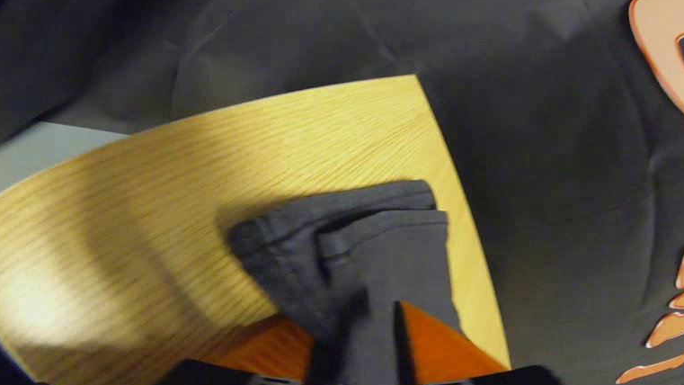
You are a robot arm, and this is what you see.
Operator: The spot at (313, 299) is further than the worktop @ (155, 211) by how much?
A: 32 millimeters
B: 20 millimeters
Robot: A
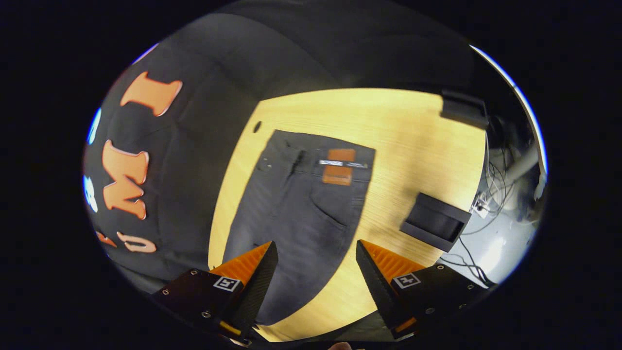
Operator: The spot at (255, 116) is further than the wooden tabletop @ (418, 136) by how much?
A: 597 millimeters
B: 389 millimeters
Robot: B
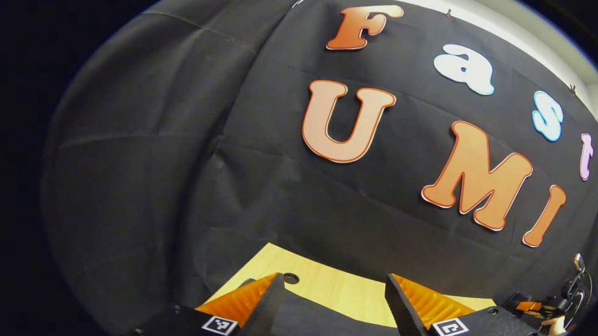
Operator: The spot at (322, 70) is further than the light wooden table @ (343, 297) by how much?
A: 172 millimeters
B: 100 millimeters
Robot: A
